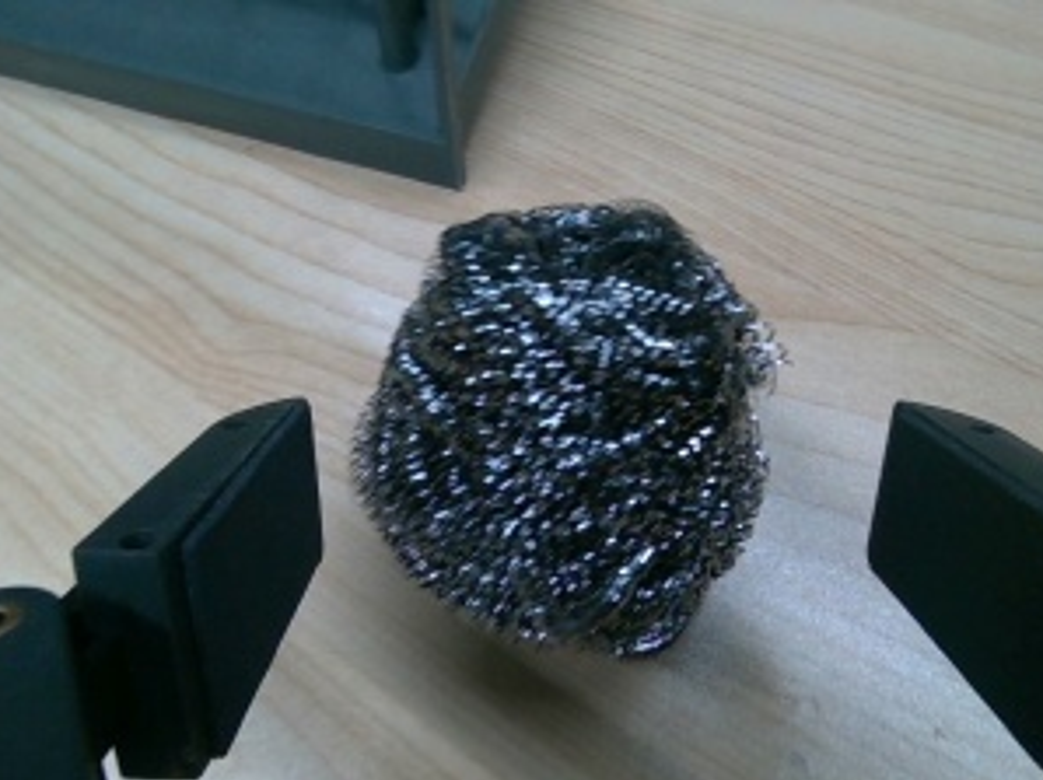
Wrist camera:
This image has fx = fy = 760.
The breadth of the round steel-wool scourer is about 6 cm.
